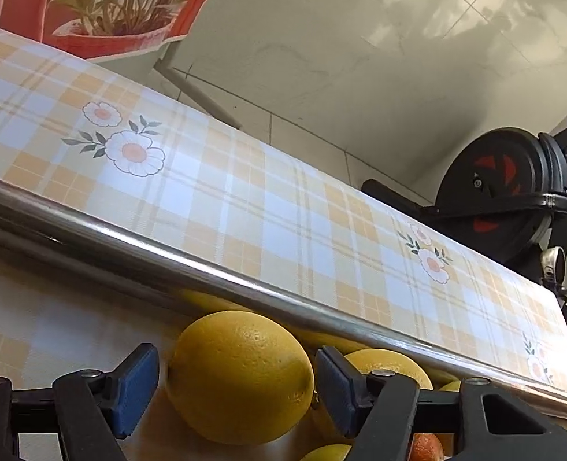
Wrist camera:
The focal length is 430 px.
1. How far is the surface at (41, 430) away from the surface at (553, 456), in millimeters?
107
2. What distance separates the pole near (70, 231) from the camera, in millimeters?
166
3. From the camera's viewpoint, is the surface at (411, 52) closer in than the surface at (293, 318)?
No
